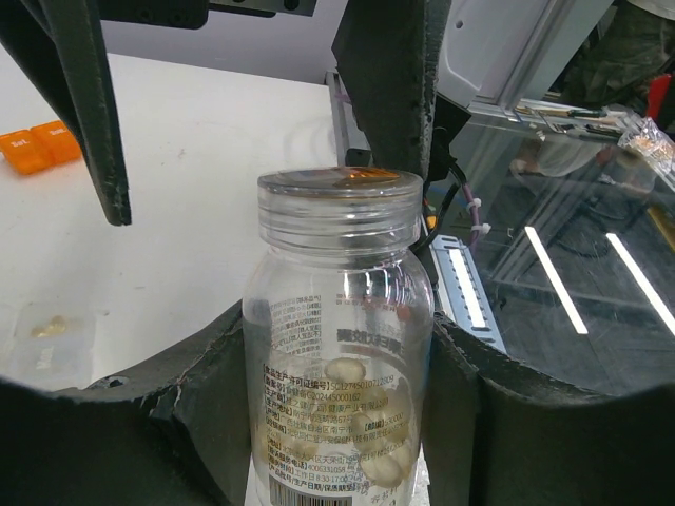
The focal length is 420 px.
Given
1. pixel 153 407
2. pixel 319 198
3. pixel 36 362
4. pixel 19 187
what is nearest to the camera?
pixel 153 407

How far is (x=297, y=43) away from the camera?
59.7 cm

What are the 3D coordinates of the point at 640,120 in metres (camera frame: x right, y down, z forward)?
(0.521, -0.235, 0.704)

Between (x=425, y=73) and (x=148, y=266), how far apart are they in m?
0.28

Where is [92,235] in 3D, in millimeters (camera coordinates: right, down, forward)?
(-202, -18, 337)

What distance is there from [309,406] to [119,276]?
27.4 centimetres

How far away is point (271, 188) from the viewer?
0.09 meters

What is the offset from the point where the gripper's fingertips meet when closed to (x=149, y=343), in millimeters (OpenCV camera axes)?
(-131, 42, 137)

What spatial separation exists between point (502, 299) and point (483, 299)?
21 millimetres

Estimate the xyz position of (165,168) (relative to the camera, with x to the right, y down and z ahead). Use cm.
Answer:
(-17.2, -8.9, 41.0)

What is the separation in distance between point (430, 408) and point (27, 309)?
297 millimetres

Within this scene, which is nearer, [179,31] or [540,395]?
[540,395]

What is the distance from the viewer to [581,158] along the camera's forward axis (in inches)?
23.94

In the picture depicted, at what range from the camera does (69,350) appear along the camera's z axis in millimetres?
271

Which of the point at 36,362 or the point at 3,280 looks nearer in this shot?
the point at 36,362

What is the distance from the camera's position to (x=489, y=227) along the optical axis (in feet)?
1.43

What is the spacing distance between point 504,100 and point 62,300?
0.67 metres

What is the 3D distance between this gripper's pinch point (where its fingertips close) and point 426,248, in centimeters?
26.6

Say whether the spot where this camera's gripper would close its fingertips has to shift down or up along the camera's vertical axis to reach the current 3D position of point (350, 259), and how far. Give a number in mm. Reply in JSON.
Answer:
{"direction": "up", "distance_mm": 17}

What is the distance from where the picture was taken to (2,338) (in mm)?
268

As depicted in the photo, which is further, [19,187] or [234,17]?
[234,17]

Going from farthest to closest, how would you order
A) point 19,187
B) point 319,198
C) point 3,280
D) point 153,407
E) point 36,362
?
point 19,187
point 3,280
point 36,362
point 319,198
point 153,407

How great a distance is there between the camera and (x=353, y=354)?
0.308 ft

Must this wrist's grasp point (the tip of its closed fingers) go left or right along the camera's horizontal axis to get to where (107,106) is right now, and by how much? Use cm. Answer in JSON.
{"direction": "left", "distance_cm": 4.9}

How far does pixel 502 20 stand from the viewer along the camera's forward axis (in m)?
0.28

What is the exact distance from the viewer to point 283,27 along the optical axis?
0.58 m

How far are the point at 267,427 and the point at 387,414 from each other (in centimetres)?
3.1
